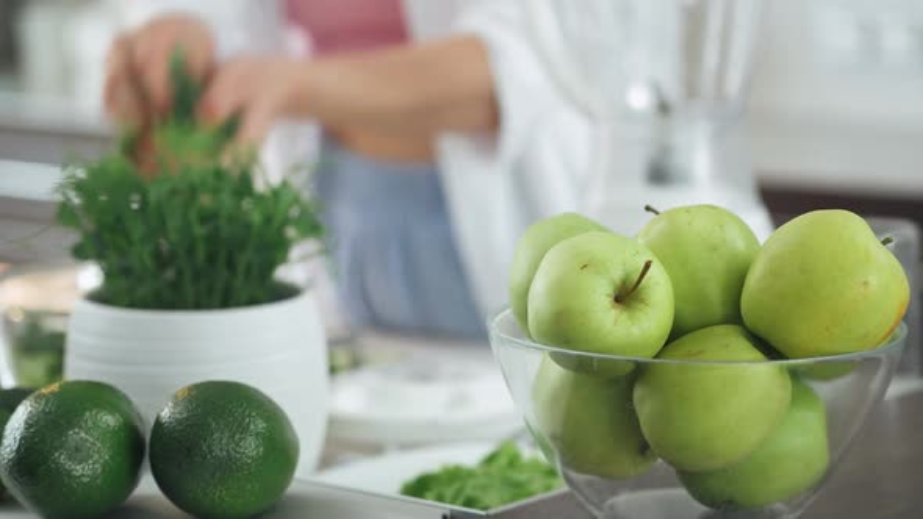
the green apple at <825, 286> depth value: 95.5 cm
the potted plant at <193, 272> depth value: 121.1 cm
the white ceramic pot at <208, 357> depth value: 117.7 cm
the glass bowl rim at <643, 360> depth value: 94.3 cm
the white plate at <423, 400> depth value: 143.3 cm
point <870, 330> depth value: 96.3 cm
